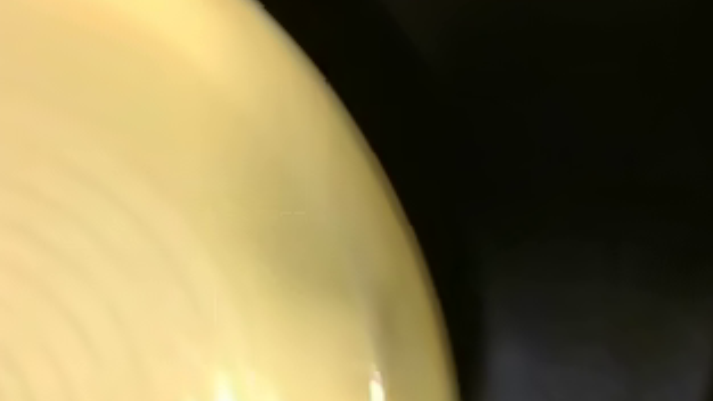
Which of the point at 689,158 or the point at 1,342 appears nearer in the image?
the point at 689,158

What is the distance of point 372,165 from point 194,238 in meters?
0.033

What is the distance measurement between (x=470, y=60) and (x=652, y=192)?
3.8 centimetres

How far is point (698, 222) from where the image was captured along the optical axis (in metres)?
0.119

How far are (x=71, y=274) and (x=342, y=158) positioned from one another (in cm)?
5.2

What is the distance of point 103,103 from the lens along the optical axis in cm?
13.1

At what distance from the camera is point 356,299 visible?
4.96 inches

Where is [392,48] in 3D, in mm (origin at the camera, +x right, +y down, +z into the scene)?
(7, -25, 125)

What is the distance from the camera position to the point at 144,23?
0.419ft

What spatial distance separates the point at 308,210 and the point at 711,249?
6.9 centimetres

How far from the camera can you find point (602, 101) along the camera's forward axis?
0.394 ft

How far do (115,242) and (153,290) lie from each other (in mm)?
10

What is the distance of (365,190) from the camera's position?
12.5cm

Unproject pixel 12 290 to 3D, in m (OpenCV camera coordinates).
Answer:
(-0.060, 0.016, 0.139)

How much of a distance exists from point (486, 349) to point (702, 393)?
0.129 feet

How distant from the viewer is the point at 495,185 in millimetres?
125

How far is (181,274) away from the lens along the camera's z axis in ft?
0.431

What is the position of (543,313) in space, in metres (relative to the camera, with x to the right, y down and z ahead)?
(0.033, 0.020, 0.126)

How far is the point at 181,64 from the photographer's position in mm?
127

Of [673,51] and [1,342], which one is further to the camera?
[1,342]
